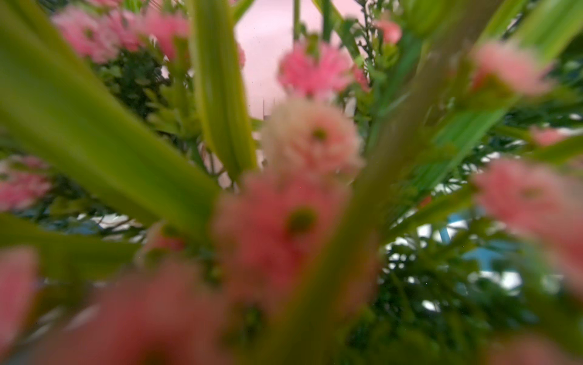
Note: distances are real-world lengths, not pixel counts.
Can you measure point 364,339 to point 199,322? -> Best guess: 60 millimeters.
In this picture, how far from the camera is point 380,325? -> Estimated at 70 millimeters.
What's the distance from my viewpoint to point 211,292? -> The camera is 39 millimeters from point 211,292.
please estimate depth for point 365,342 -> It's roughly 69 millimeters from the lens.
